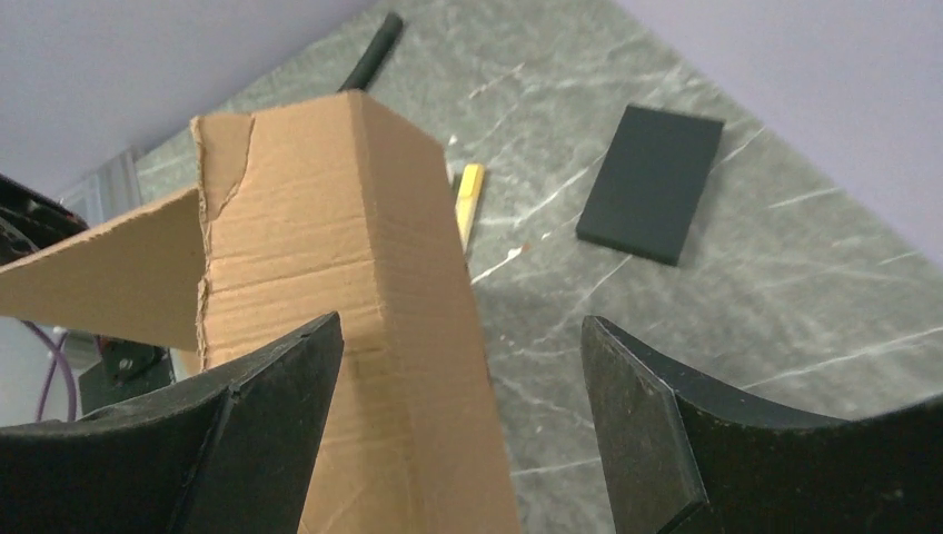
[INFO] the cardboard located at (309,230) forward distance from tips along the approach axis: 4 cm
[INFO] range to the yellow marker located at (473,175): 55 cm
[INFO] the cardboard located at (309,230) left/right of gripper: left
